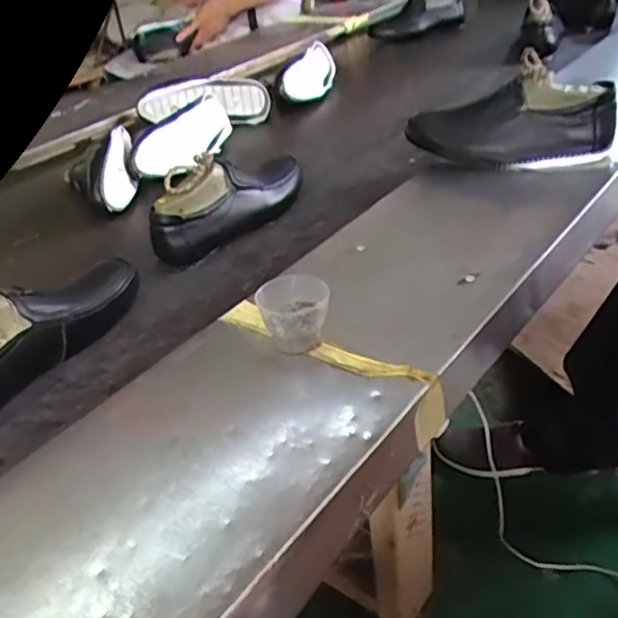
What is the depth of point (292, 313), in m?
0.56
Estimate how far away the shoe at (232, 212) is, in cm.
85.9
